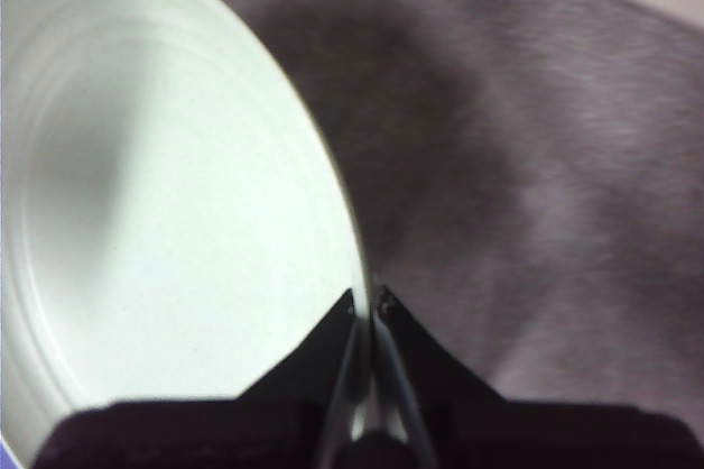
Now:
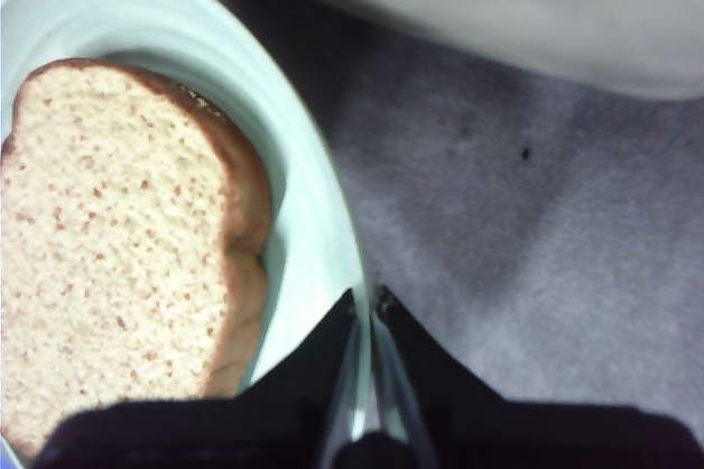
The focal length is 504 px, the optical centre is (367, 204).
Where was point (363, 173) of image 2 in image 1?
[568, 195]
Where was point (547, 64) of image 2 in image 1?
out of view
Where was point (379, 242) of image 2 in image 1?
[570, 286]
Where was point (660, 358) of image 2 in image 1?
out of view
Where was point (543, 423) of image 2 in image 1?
on the gripper
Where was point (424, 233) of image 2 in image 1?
[638, 287]
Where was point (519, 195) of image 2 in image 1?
out of view
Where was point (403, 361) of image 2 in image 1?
on the gripper
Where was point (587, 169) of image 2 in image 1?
out of view
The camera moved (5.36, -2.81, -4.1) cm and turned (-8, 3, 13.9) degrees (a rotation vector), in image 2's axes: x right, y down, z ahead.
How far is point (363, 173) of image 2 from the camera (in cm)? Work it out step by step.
In image 1: (568, 195)
Lens distortion: small
Without the rotation = (568, 195) rotated by (8, -3, -13.9) degrees = (525, 80)
Shift in x = 525 − 363 = 162 px
Pixels from centre = 525 − 367 = 158 px
Depth = (focal length × move right − pixels from centre × move ahead) ÷ shift = (504 × 5.36 − 158 × (-4.1)) ÷ 162 = (2701.44 − (-647.8)) ÷ 162 = 3349.24 ÷ 162 = 20.7 cm
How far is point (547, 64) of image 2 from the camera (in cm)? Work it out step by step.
In image 1: out of view, so can't triangulate
Estimated depth ≈ 18.2 cm
